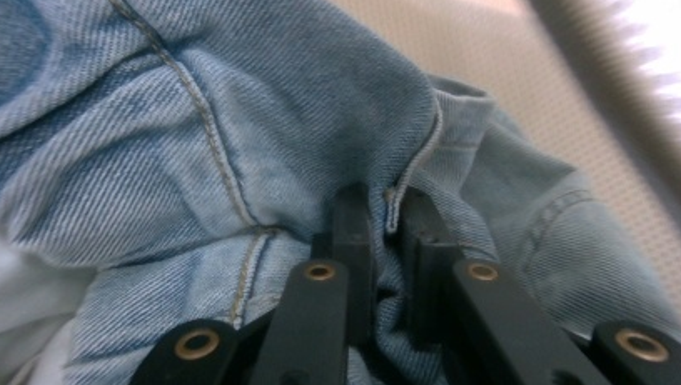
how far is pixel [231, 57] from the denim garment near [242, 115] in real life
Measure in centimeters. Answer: 1.4 cm.
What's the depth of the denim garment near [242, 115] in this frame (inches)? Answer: 3.3 in.
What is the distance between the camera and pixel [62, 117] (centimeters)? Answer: 7.6 cm.
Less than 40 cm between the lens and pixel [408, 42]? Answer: Yes.
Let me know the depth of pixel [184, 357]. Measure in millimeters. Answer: 53 mm.
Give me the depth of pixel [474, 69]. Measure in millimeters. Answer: 211 mm.
